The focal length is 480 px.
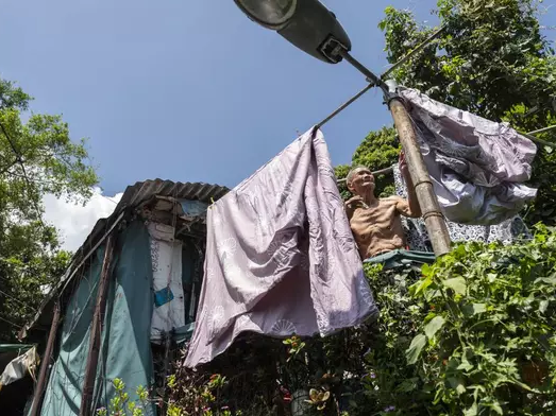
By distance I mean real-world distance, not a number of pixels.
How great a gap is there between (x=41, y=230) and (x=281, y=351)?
15717mm

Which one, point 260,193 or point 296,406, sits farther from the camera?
point 260,193

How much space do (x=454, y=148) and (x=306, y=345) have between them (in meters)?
1.62

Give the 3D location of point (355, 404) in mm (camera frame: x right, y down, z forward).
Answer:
(427, 1084, 2598)

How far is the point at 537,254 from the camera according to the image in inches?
71.8

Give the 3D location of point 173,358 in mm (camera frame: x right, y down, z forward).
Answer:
(-1153, 1671, 5357)

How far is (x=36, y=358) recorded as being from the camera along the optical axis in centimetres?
809

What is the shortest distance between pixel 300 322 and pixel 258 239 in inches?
30.3

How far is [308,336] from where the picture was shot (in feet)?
10.2

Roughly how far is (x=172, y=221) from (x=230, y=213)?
8.02ft

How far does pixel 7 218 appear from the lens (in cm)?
1637

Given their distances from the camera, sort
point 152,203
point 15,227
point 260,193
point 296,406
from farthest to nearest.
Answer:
point 15,227, point 152,203, point 260,193, point 296,406

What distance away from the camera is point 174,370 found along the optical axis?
15.1ft

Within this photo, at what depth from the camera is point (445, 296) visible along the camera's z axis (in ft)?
5.87

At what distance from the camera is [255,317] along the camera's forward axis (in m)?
3.31

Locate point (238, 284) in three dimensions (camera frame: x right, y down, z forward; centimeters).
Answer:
(-29, 57, 352)

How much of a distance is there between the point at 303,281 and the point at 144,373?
110 inches

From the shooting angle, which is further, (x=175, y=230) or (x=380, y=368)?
(x=175, y=230)

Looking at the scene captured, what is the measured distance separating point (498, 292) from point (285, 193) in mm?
2074

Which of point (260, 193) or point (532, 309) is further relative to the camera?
point (260, 193)

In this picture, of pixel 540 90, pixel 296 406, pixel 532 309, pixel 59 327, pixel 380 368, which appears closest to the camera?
pixel 532 309

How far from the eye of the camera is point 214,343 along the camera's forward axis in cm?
349

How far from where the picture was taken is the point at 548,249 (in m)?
1.81
